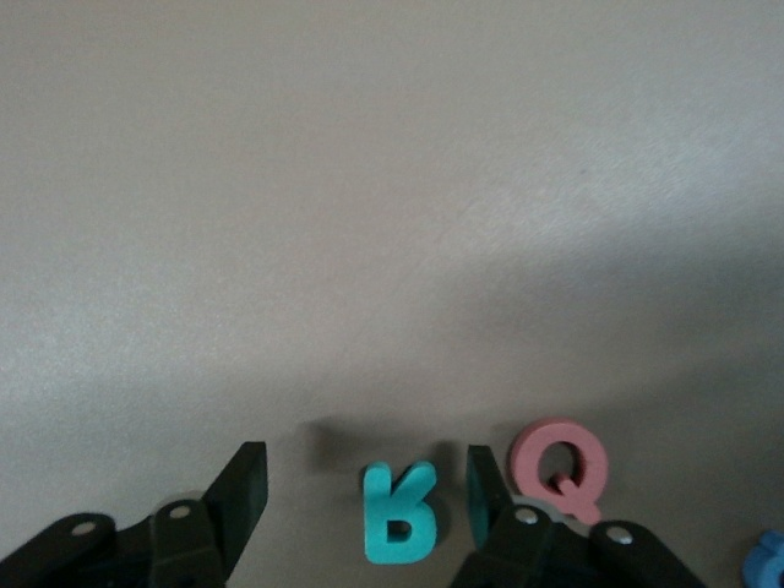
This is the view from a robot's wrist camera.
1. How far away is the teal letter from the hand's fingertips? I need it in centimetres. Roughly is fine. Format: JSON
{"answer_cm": 2}
